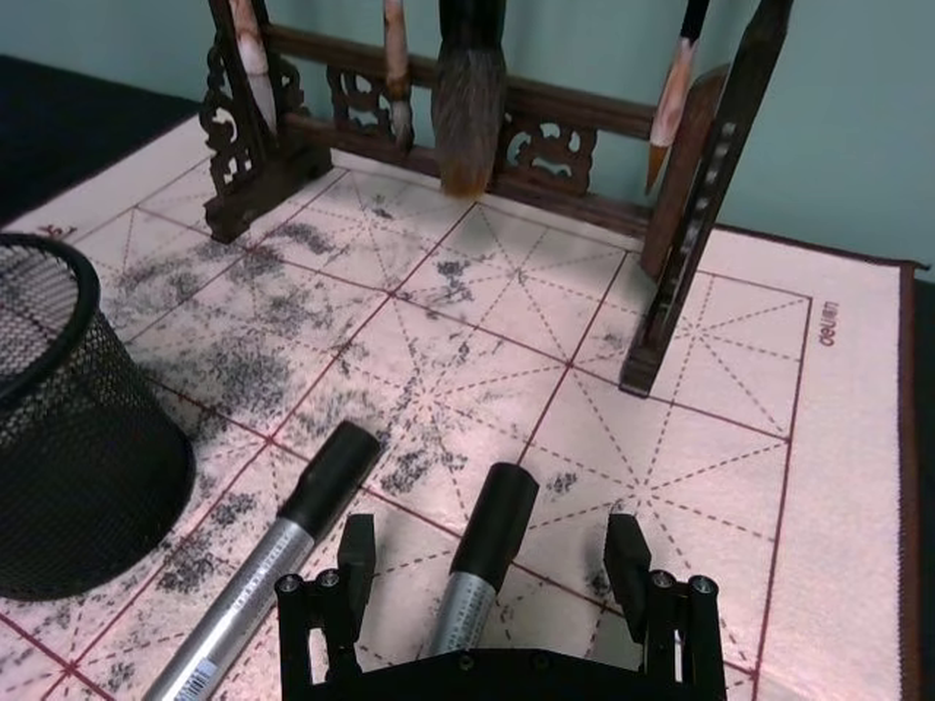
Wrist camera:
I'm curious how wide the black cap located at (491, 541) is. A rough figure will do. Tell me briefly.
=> The width of the black cap located at (491, 541) is 20mm.
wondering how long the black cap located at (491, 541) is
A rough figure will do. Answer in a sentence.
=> Measured end to end, the black cap located at (491, 541) is approximately 41mm.
